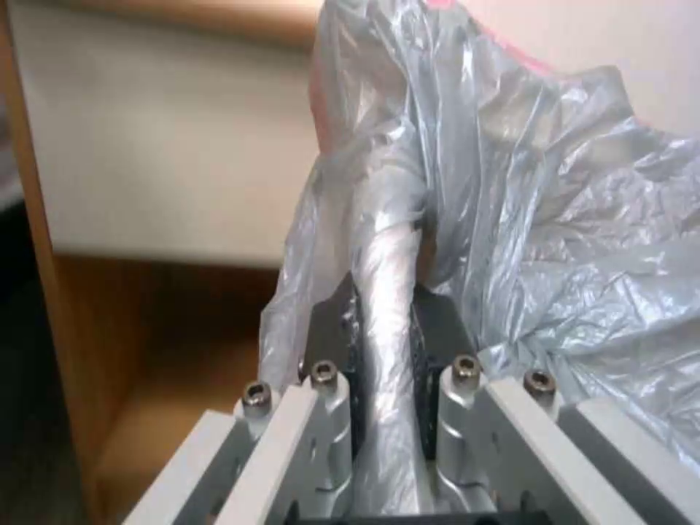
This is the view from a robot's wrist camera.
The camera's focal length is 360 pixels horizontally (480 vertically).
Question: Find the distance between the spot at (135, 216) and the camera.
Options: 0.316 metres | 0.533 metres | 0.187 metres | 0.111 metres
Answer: 0.316 metres

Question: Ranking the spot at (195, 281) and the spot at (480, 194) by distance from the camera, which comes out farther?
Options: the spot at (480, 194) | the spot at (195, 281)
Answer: the spot at (195, 281)

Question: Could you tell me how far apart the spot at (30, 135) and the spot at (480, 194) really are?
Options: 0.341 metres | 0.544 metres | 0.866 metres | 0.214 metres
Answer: 0.341 metres

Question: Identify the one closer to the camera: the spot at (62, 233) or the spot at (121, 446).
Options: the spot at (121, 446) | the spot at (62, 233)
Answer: the spot at (62, 233)

